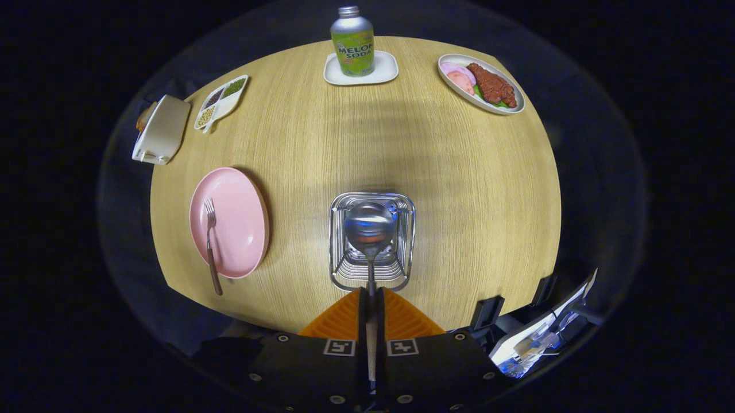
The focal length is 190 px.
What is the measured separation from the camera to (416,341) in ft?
0.202

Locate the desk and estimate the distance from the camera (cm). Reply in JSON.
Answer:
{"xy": [477, 189], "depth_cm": 25.9}

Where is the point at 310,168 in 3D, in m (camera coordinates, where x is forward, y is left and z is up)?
(0.263, 0.093, 0.078)

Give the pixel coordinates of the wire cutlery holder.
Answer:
(339, 241)

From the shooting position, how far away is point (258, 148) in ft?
0.862

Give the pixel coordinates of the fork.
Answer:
(211, 241)

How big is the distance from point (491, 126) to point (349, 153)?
0.260 metres

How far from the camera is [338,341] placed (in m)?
0.063

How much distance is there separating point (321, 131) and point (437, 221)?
0.237 metres

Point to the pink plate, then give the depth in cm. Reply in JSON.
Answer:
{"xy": [239, 223], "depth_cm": 26.5}

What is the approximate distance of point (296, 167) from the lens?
0.263m

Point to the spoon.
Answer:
(370, 229)

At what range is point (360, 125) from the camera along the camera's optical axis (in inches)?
10.16

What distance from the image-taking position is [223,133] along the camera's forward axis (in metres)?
0.262

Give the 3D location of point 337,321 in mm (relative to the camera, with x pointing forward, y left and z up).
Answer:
(87, 19, -69)

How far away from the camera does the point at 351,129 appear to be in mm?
259

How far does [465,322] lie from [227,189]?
528 mm

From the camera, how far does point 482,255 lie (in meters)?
0.265

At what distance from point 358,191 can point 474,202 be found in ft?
0.580
